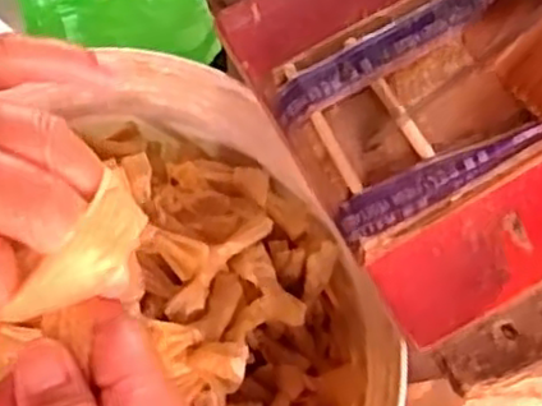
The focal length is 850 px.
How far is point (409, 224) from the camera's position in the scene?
0.340m

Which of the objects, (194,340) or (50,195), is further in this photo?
(194,340)

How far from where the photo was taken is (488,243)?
0.364m

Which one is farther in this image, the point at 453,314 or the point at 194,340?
the point at 194,340

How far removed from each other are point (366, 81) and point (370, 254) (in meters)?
0.071

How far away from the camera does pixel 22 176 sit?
247 mm

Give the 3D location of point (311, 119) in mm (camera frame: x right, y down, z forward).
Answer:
(16, -34, 346)

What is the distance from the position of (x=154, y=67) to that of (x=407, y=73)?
0.157 meters

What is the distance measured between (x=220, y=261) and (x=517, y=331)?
0.162m

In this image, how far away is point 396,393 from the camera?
1.387ft

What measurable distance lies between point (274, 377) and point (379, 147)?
0.603 feet

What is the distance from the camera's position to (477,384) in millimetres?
363

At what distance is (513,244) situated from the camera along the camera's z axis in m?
0.363

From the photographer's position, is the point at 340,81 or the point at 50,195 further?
the point at 340,81

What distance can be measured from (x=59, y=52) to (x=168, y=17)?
1.140 feet

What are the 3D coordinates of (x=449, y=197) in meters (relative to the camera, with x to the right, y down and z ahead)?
(0.069, -0.002, 0.343)

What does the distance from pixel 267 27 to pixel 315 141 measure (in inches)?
2.45

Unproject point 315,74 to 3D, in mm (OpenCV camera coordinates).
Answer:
(17, -53, 351)

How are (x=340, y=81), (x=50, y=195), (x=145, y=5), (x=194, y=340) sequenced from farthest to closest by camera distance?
(x=145, y=5) > (x=194, y=340) > (x=340, y=81) > (x=50, y=195)

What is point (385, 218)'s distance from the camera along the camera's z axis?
1.103ft

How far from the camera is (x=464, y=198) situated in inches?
13.63

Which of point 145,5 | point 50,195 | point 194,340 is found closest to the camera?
point 50,195

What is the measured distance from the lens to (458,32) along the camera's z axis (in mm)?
360
